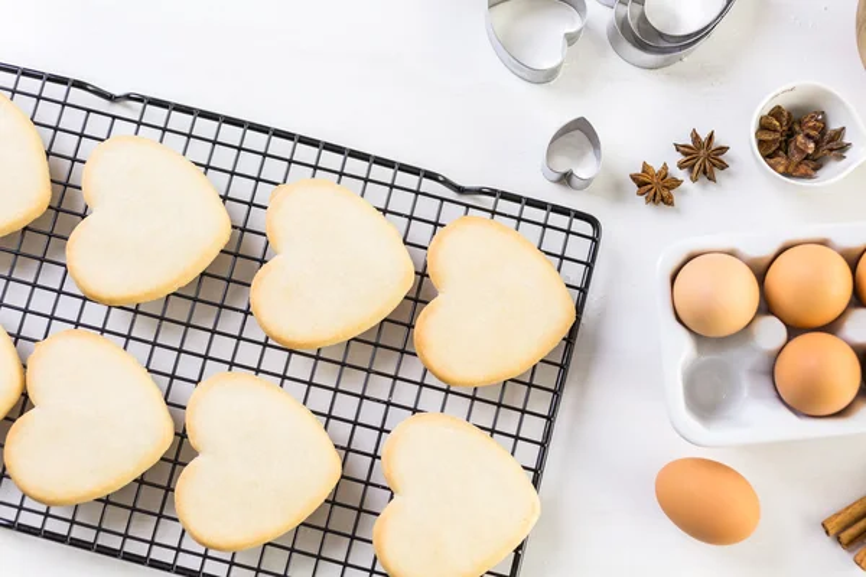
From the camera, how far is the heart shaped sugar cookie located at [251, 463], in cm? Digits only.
69.9
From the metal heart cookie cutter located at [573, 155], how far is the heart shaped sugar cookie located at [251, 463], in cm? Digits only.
24.6
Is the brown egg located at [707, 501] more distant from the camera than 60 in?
No.
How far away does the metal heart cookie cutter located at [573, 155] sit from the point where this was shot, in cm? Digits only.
75.9
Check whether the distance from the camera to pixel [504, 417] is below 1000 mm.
Yes.
